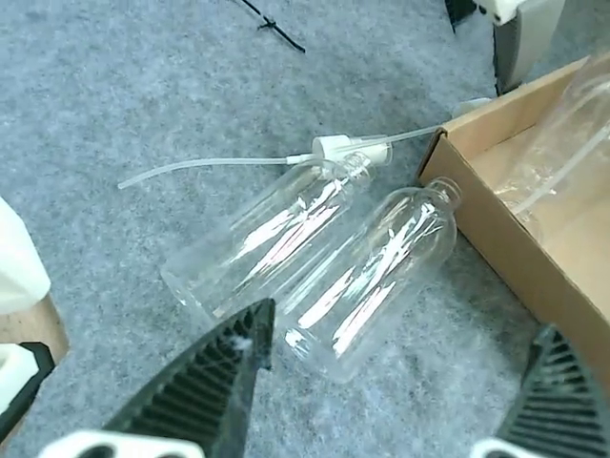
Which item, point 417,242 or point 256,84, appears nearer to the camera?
point 417,242

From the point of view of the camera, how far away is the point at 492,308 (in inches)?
8.35

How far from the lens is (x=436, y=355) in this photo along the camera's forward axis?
0.20 m

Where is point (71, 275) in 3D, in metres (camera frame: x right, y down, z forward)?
(-0.113, 0.021, 0.200)

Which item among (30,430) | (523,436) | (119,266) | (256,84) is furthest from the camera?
(256,84)

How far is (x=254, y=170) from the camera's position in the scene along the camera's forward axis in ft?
0.78

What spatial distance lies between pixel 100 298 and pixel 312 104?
0.531 feet

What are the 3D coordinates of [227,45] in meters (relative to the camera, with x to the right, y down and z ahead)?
(-0.059, -0.123, 0.289)

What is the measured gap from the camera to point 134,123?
0.812 feet

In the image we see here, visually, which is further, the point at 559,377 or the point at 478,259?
the point at 478,259

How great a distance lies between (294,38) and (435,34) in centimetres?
10.3

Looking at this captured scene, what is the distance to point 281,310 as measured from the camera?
201 mm

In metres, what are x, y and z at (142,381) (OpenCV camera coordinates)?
(-0.073, 0.064, 0.181)

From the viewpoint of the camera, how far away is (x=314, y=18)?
0.31m

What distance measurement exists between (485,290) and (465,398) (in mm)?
55

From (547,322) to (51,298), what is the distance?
0.23m

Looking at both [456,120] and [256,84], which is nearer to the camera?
[456,120]

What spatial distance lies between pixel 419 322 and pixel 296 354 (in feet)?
0.20

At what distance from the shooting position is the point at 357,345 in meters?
0.20

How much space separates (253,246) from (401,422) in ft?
0.34

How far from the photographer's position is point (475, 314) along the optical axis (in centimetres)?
20.9

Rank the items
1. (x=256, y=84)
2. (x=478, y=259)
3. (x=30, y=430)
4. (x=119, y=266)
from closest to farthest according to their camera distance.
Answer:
(x=30, y=430) → (x=119, y=266) → (x=478, y=259) → (x=256, y=84)

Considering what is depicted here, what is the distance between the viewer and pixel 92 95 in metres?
0.26
